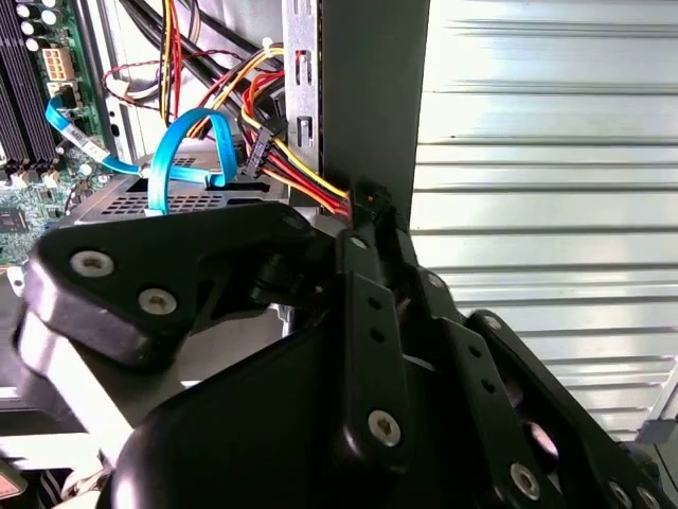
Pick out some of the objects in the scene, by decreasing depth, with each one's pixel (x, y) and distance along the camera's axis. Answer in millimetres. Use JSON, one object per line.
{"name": "green circuit board", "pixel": [30, 207], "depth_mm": 318}
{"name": "blue flat cable", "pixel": [60, 122], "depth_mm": 244}
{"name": "black cable bundle", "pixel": [144, 17], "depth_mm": 235}
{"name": "blue flat cable", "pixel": [159, 173], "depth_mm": 162}
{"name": "silver metal bracket", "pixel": [300, 17], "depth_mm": 138}

